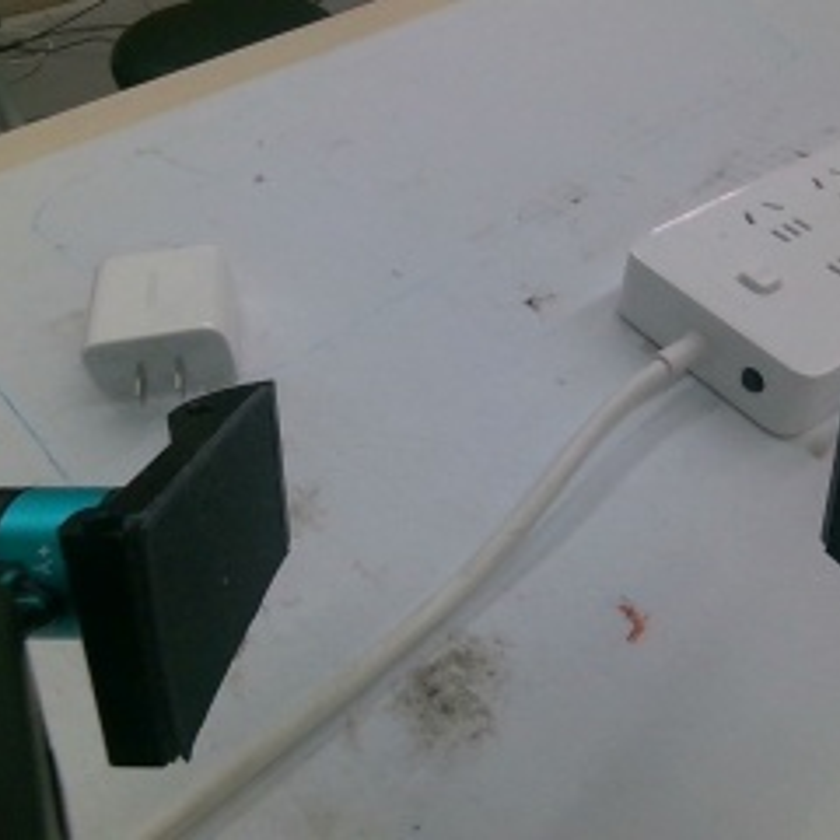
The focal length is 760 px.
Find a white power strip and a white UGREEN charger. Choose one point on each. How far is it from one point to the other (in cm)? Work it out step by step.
White power strip: at (831, 264), depth ≈ 27.0 cm
White UGREEN charger: at (162, 309), depth ≈ 25.4 cm
Offset in the image plane ≈ 23.2 cm
Depth offset = 27.0 − 25.4 = 1.6 cm
Distance = √(offset in the image plane² + depth offset²) = √(23.2² + 1.6²) = 23.3 cm
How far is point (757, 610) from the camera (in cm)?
21.3
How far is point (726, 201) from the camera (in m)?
0.30
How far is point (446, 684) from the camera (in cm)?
19.9
